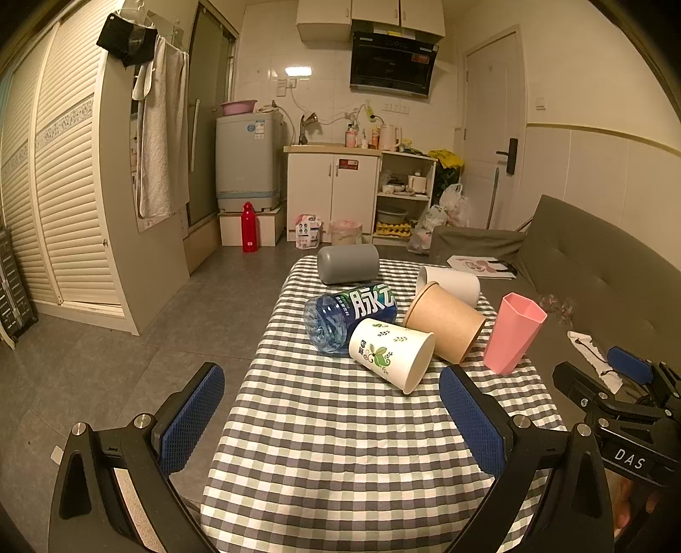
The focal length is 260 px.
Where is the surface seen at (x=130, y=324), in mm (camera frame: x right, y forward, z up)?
(-962, 984, -161)

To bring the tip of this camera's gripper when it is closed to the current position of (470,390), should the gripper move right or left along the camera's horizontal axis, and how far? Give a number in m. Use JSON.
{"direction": "right", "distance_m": 0.052}

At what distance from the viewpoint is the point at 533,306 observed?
274mm

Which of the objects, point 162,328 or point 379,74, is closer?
point 162,328

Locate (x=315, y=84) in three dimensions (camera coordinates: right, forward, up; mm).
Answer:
(-143, 1836, 1886)

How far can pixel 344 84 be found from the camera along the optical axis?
6.014 feet

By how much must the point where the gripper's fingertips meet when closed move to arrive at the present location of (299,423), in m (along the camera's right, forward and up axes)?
(-0.031, 0.100, -0.094)

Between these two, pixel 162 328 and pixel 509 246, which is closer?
pixel 162 328

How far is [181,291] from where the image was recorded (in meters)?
1.389

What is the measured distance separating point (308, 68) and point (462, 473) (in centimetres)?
273.9

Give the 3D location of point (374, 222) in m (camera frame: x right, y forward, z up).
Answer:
(0.371, 2.166, 0.586)

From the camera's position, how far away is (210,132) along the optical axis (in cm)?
159.7

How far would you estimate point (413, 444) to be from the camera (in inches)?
8.33

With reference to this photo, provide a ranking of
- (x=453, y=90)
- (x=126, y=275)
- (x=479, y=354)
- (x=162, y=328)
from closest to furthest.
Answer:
(x=479, y=354) → (x=126, y=275) → (x=162, y=328) → (x=453, y=90)

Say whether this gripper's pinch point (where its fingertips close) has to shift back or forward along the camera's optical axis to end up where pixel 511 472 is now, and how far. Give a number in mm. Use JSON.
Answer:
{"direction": "back", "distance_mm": 88}

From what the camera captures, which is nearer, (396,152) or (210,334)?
(210,334)

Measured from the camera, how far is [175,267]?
1362 mm

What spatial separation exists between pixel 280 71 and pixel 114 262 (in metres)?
2.182

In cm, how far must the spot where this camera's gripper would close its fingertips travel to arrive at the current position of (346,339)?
17.3

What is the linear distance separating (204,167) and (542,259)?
2.219 m

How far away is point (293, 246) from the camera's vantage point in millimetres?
2075

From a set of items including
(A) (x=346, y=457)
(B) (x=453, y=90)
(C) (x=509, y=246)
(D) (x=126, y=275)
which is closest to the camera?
(A) (x=346, y=457)

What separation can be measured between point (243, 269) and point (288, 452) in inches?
63.36

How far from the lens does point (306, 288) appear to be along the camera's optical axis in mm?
467

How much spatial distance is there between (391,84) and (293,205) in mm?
1440

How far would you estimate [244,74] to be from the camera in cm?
175.1

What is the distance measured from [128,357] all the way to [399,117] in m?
2.681
